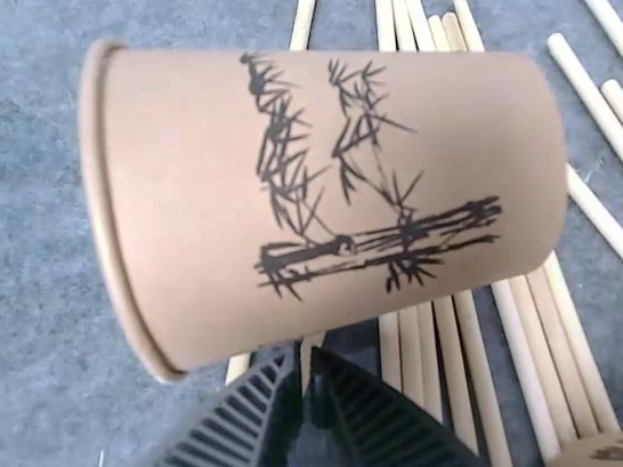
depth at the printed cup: 3in
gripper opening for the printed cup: 2in
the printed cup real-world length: 3in
